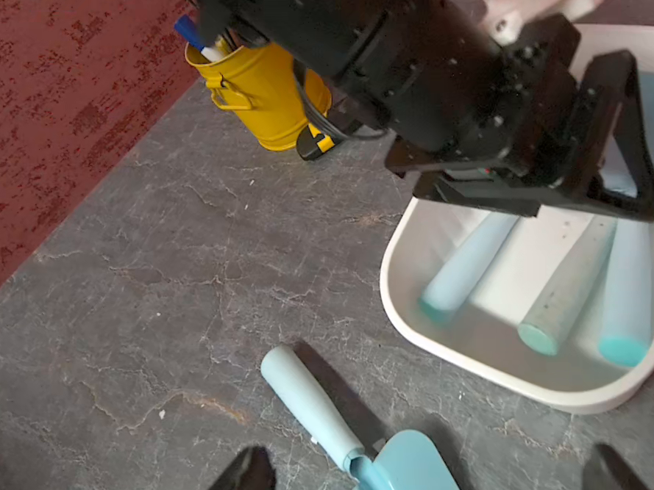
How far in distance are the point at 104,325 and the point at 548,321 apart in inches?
16.56

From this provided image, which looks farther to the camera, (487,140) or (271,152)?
(271,152)

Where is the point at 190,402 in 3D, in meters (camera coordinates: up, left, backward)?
(-0.112, 0.100, -0.425)

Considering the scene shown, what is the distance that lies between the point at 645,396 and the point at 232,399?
0.287 m

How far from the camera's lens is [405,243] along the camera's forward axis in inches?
12.50

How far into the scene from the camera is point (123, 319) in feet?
1.696

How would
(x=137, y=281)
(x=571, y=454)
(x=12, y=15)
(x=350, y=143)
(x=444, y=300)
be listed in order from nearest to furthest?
(x=571, y=454) < (x=444, y=300) < (x=350, y=143) < (x=137, y=281) < (x=12, y=15)

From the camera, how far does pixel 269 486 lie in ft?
0.340

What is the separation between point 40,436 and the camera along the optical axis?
1.619 ft

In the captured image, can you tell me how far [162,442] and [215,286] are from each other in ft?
0.397

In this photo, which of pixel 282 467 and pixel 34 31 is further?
pixel 34 31

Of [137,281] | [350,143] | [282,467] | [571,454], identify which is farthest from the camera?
[137,281]

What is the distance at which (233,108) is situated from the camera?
485 mm

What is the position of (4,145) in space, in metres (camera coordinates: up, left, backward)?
(0.115, 0.371, -0.663)

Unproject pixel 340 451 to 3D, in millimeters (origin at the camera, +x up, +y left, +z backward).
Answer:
(-112, -11, -308)

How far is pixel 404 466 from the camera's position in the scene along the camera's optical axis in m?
0.289

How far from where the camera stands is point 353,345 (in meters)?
0.373

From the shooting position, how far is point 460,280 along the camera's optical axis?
32.1cm

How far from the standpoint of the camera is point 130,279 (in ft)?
1.786

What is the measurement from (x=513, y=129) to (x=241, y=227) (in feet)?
1.177

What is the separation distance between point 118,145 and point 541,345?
0.646m

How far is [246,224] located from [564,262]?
1.007 feet

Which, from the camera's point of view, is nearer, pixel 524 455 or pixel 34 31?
pixel 524 455
